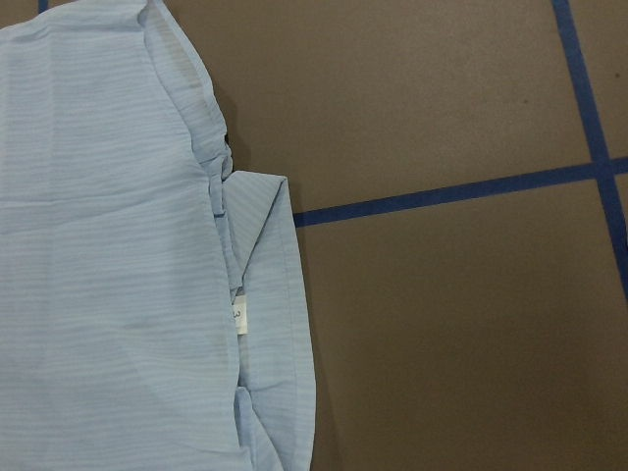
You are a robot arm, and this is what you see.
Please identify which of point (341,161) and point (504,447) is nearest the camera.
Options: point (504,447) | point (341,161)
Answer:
point (504,447)
